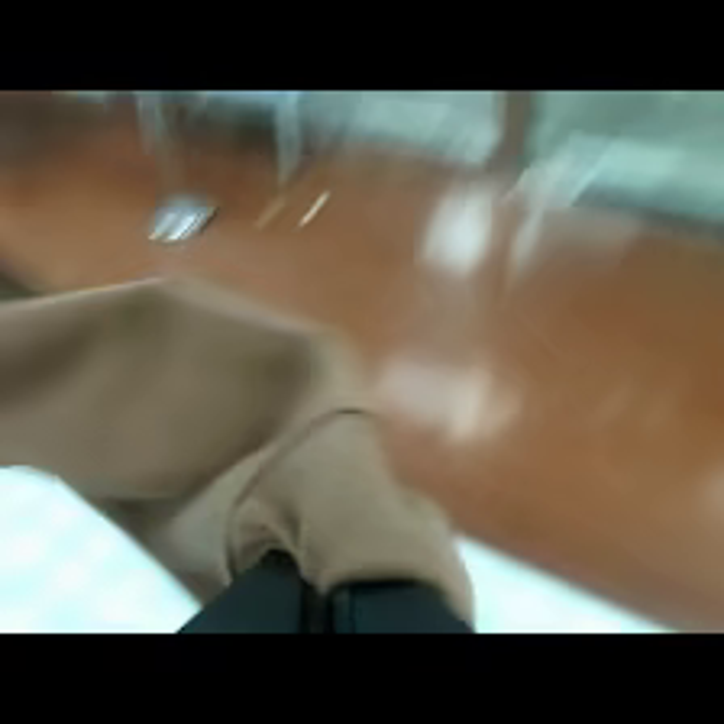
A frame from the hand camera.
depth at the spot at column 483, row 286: 122cm
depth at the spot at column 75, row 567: 86cm
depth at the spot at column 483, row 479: 93cm
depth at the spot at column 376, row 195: 145cm
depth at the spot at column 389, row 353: 111cm
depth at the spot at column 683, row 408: 99cm
